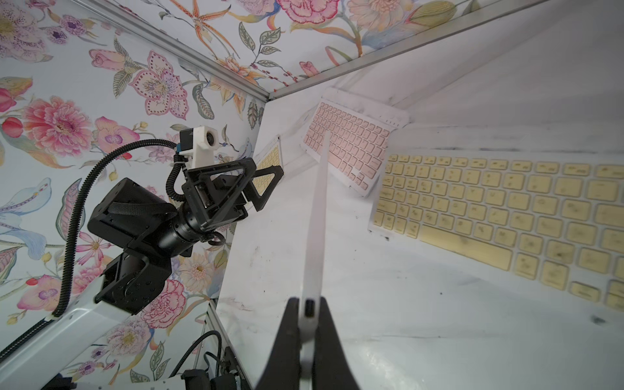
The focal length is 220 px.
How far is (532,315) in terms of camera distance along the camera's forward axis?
210 millimetres

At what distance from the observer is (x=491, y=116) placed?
26.6 cm

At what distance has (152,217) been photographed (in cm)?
28.4

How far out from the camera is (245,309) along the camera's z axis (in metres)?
0.605

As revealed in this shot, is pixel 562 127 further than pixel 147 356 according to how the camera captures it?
No

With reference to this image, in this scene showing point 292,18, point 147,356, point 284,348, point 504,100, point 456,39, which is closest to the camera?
point 284,348

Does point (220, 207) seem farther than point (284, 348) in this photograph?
Yes

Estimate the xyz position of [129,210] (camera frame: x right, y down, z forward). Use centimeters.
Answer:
(-21.0, 2.6, 26.1)

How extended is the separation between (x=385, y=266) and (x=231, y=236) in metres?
0.631

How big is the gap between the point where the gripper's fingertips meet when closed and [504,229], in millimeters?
231

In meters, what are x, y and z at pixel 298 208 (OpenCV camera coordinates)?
(-0.016, 0.046, 0.519)

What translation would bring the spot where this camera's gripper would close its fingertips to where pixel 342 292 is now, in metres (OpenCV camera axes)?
(0.064, 0.120, 0.283)

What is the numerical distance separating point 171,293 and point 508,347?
843 millimetres

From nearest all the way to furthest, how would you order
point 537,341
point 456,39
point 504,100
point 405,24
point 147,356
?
point 537,341 → point 504,100 → point 456,39 → point 405,24 → point 147,356

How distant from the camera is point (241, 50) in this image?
594 millimetres

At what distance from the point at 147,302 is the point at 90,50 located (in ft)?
2.029

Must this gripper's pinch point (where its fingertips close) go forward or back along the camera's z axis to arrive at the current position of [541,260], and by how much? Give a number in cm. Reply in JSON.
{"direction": "forward", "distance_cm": 9.8}

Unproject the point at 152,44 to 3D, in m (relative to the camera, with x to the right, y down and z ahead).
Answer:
(-0.431, -0.377, 0.615)

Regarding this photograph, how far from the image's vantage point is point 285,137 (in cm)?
62.5

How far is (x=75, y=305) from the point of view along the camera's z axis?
27.2cm

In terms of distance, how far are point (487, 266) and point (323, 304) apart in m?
0.224

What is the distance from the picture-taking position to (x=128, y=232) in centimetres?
26.9

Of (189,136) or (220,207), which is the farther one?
(189,136)

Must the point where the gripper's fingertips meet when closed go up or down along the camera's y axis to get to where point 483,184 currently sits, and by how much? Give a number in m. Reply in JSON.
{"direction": "up", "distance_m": 0.053}

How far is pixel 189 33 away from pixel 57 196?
20.13 inches

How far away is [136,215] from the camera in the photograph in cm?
26.7

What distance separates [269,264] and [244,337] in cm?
20.4
